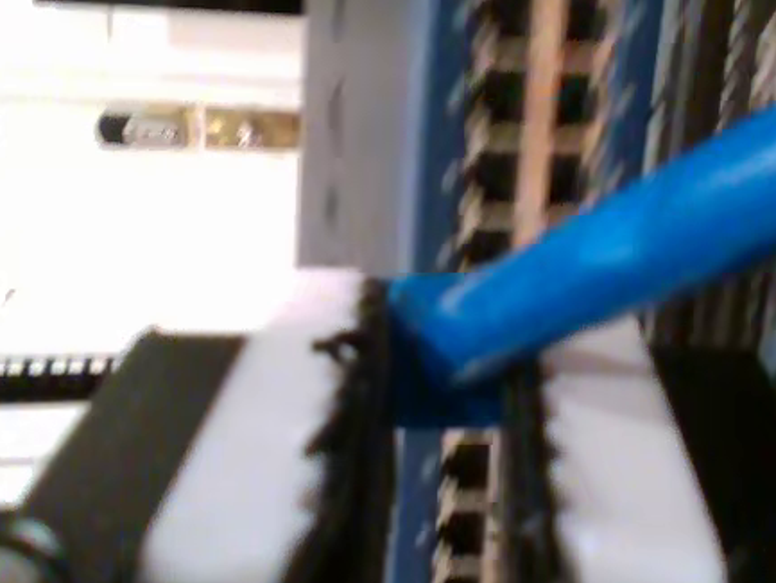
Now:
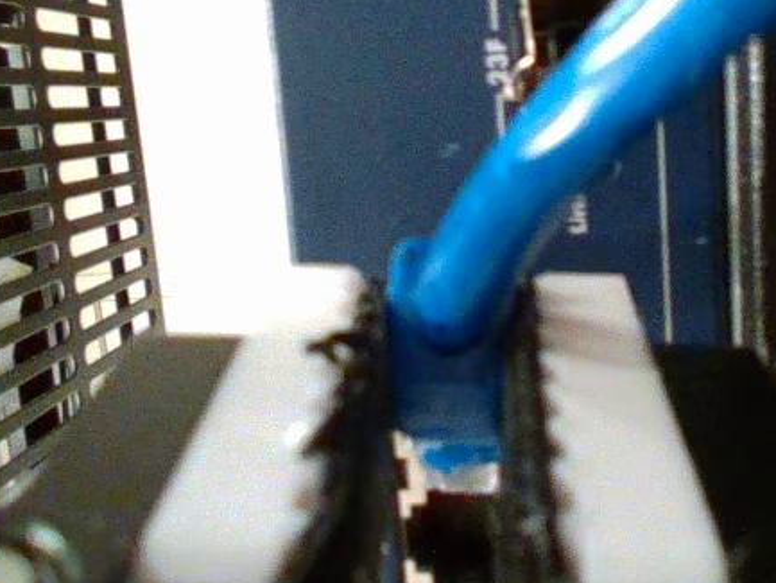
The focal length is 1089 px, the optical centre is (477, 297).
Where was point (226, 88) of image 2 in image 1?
out of view
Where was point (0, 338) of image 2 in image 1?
out of view
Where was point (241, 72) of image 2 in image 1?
out of view
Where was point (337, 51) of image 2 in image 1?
out of view
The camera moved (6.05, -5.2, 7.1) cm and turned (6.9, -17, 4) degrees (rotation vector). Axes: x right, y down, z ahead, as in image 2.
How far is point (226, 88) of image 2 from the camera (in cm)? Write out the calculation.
Same point in image 1: out of view, so can't triangulate
Depth ≈ 75.3 cm
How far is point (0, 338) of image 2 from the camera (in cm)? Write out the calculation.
Same point in image 1: out of view, so can't triangulate
Depth ≈ 35.7 cm
